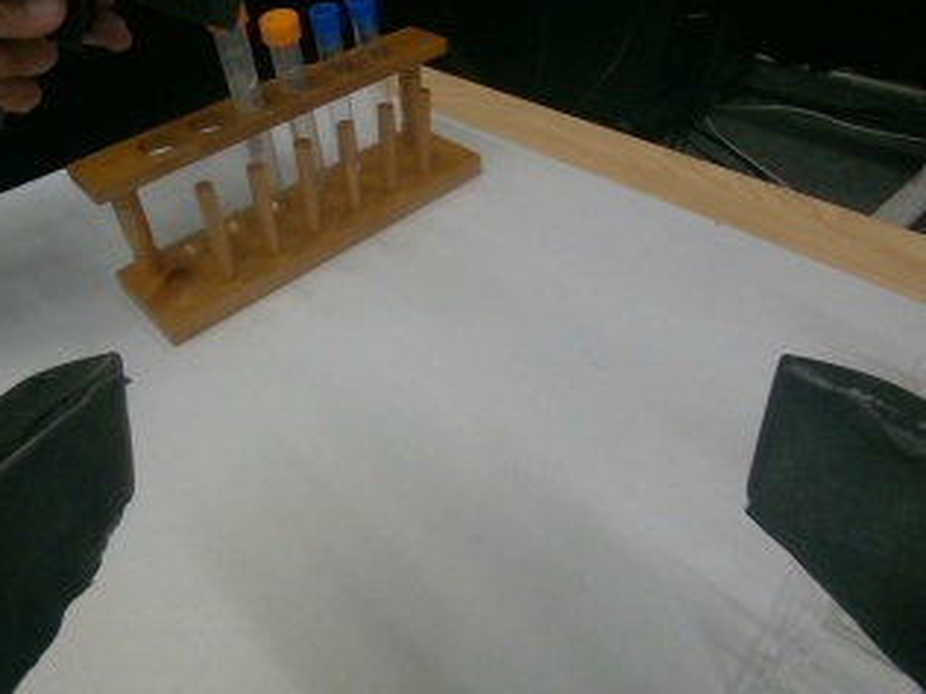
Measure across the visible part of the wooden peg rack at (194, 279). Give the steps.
Actual span ≈ 19.6 cm
Opposite edges: (134, 249), (430, 122)
Span in the image = √((430 − 134)² + (249 − 122)²) = 322 px
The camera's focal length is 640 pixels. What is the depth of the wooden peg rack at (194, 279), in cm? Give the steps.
Depth = focal length × actual span / span in the image = 640 × 19.6 / 322 = 39.0 cm
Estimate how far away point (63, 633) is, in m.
0.237
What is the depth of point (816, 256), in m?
0.384
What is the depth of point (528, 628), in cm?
22.6
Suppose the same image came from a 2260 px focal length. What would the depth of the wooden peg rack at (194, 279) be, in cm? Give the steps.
Depth = focal length × actual span / span in the image = 2260 × 19.6 / 322 = 137.6 cm
